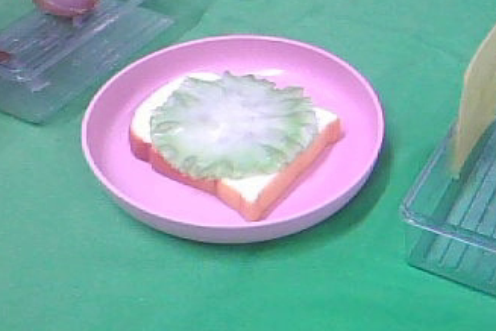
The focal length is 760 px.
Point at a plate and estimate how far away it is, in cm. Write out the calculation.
Pixel: (170, 207)
Opposite edges: (82, 138), (381, 138)
Size in the image = 381 - 82 = 299 px
True size ≈ 20.0 cm
Depth = focal length * true size / size in the image = 760 * 20.0 / 299 = 50.8 cm
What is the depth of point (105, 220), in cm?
49.5
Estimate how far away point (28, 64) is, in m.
0.610
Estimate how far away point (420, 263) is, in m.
0.467
